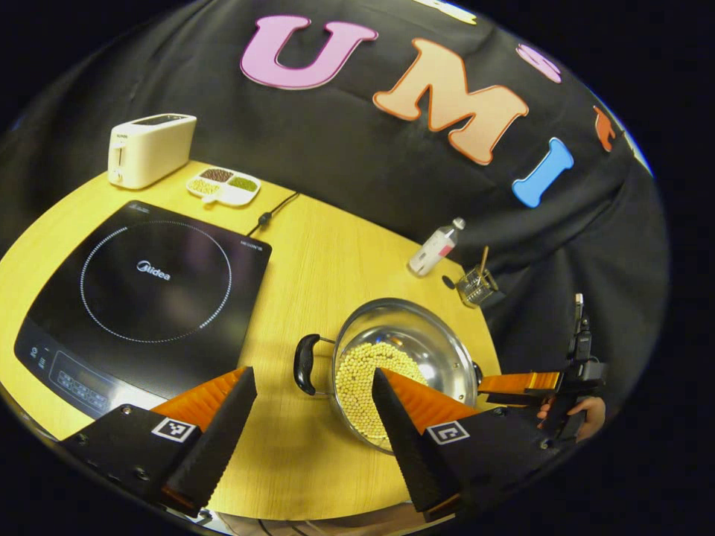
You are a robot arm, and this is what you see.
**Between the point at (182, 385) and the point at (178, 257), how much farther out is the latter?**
9.5 cm

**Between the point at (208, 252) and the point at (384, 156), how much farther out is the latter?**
24.4 cm

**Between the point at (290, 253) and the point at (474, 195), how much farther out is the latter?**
15.1 cm

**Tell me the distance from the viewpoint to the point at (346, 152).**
51.6 cm

